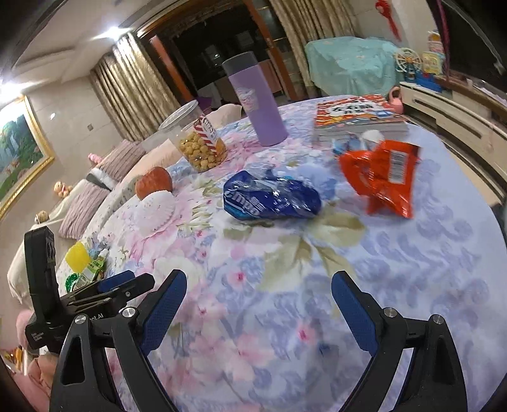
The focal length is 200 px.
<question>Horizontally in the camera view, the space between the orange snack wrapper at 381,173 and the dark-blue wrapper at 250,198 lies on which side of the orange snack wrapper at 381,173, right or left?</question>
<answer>Left</answer>
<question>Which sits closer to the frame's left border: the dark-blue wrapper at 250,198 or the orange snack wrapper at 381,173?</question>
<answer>The dark-blue wrapper</answer>
